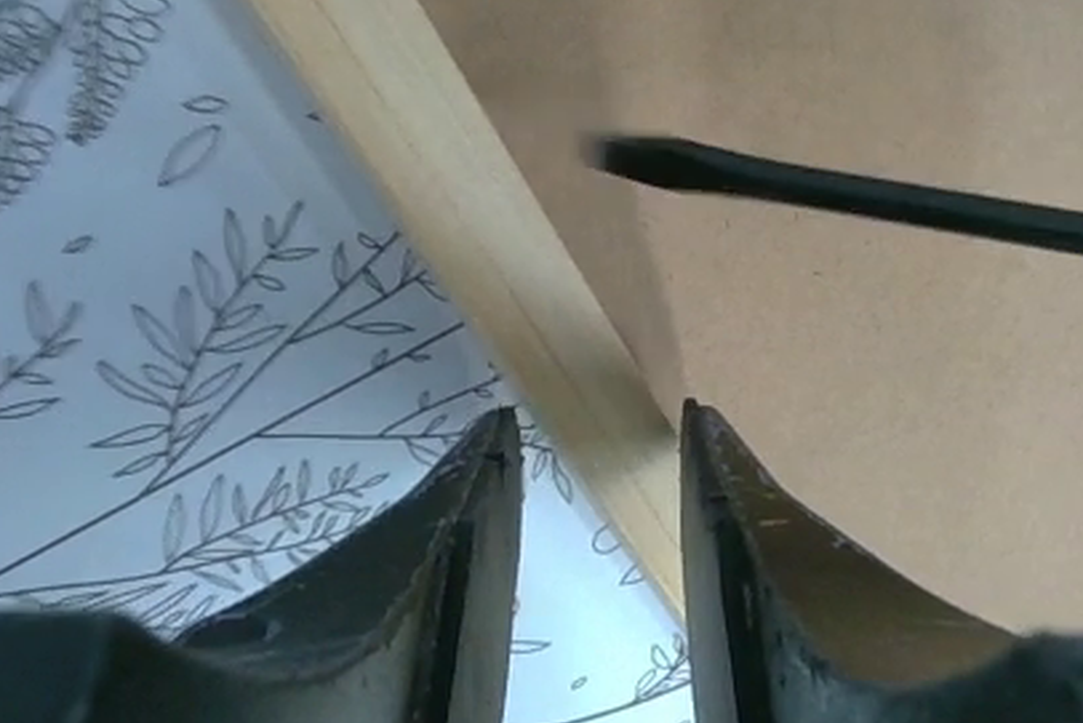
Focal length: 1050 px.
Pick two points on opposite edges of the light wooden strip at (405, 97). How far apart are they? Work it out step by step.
Real size ≈ 1.5 cm
Edge pixels: (345, 138), (454, 64)
Size in pixels = √((454 - 345)² + (138 - 64)²) = 132 px
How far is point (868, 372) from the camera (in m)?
0.179
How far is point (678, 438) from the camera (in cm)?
15.3
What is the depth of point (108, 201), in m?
0.120
